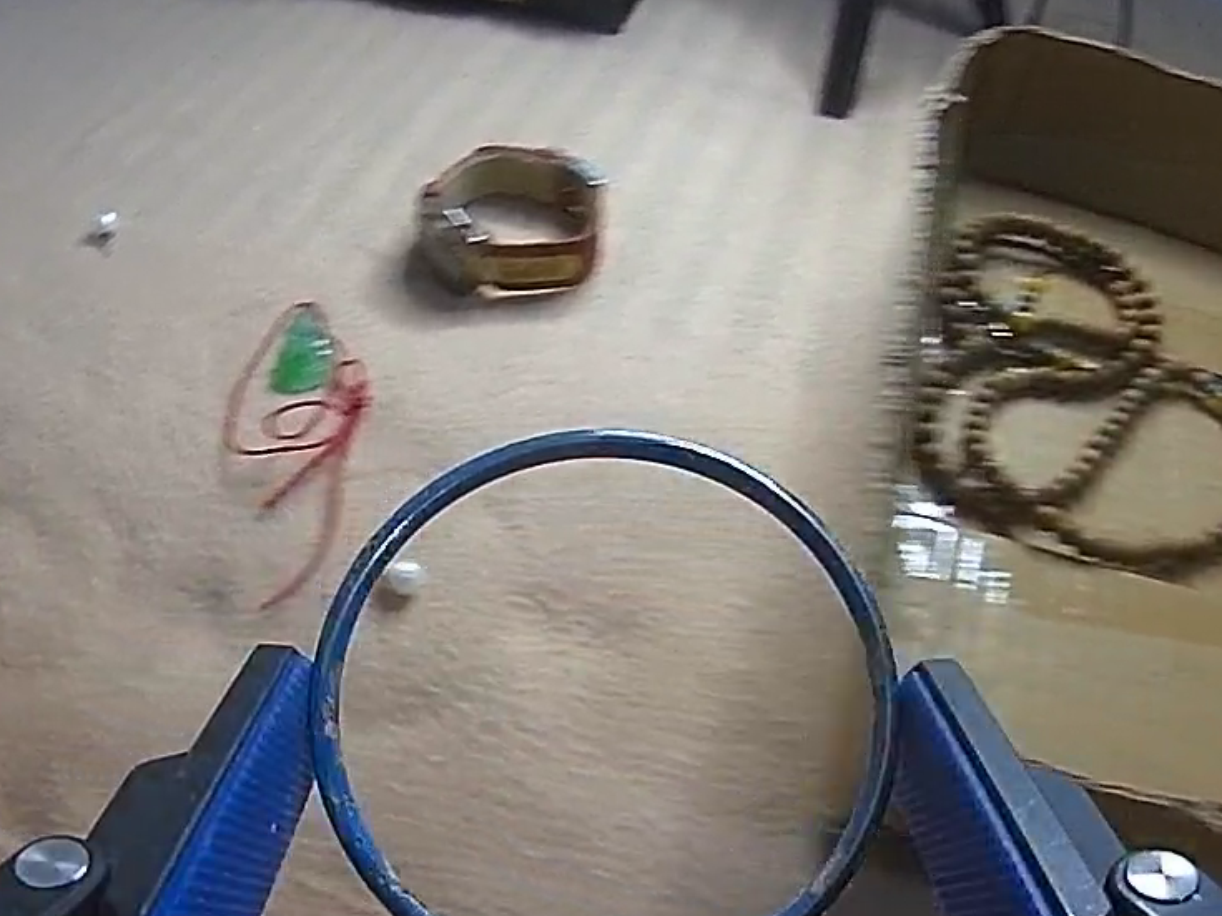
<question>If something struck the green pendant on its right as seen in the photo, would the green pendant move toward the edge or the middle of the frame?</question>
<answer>The edge.</answer>
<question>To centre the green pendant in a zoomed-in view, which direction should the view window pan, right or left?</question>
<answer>Left.</answer>
